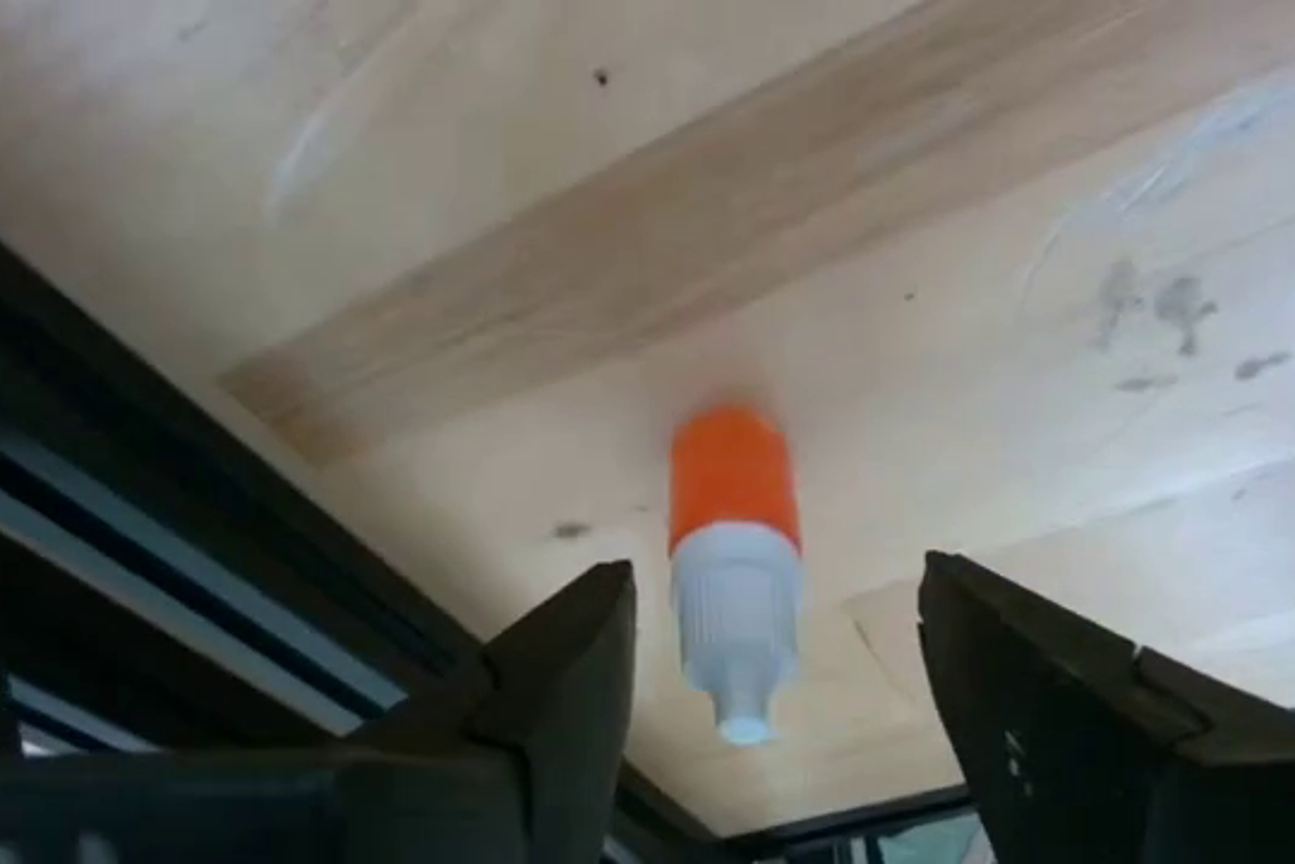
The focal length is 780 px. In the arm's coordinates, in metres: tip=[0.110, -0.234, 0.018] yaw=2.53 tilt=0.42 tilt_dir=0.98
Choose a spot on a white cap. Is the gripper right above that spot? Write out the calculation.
White cap: at (737, 555)
Spot straight below the gripper: (771, 575)
Gap right in the image ≈ -0.005 m
Gap up in the image ≈ 0.007 m
Image right, in the arm's axes = (cos(yaw), sin(yaw)) = (cos(2.53), sin(2.53)) = (-0.819, 0.574)
Image up, in the arm's axes = (-sin(yaw), cos(yaw)) = (-0.574, -0.819)
Move = gap right × image right + gap up × image up = -0.005 × (-0.819, 0.574) + 0.007 × (-0.574, -0.819) = (0.000, -0.009) m
Target = tip + move = (0.110, -0.234) + (0.000, -0.009) = (0.110, -0.243) m
Length of the move = √(0.000² + (-0.009)²) = 0.009 m
Lined up (within 0.02 m)? 0.009 < 0.02, so yes
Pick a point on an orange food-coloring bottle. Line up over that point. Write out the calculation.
Orange food-coloring bottle: at (732, 478)
Spot straight below the gripper: (771, 575)
Gap right in the image ≈ -0.006 m
Gap up in the image ≈ 0.008 m
Image right, in the arm's axes = (cos(yaw), sin(yaw)) = (cos(2.53), sin(2.53)) = (-0.819, 0.574)
Image up, in the arm's axes = (-sin(yaw), cos(yaw)) = (-0.574, -0.819)
Move = gap right × image right + gap up × image up = -0.006 × (-0.819, 0.574) + 0.008 × (-0.574, -0.819) = (0.000, -0.010) m
Target = tip + move = (0.110, -0.234) + (0.000, -0.010) = (0.110, -0.244) m
Length of the move = √(0.000² + (-0.010)²) = 0.010 m
Lined up before moving (within 0.02 m)? 0.010 < 0.02, so yes
